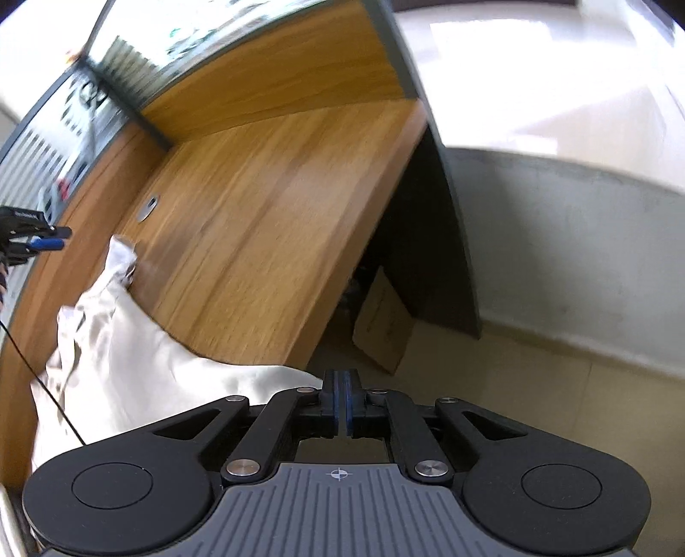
what is distance of the spot at (x=421, y=494) to the camera
No need to be exact. -> 47 mm.
Depth of the spot at (x=336, y=396) from the viewer? No need to be exact. -> 100 mm.
is the spot at (x=463, y=339) further away than 400 mm from cam -> Yes.
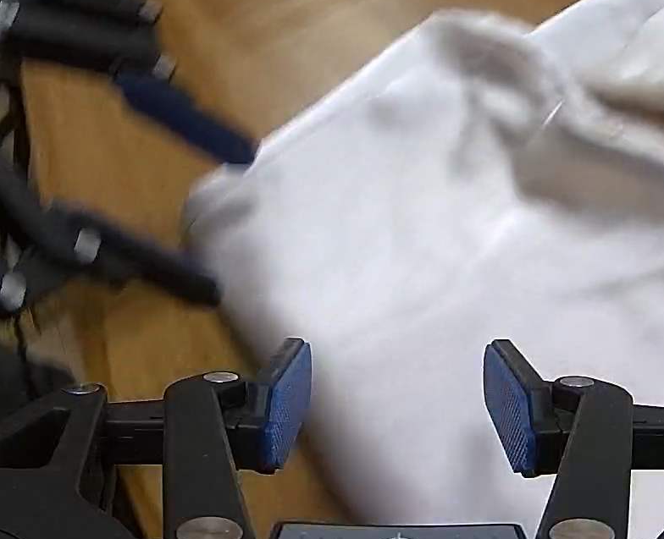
what is distance of the spot at (x=568, y=464) to the camera
No need to be exact. -> 70 mm.
Depth of the spot at (x=576, y=452) from the viewer? No need to be exact. -> 72 mm.
is the spot at (x=334, y=323) further away than 140 mm from cam -> Yes.
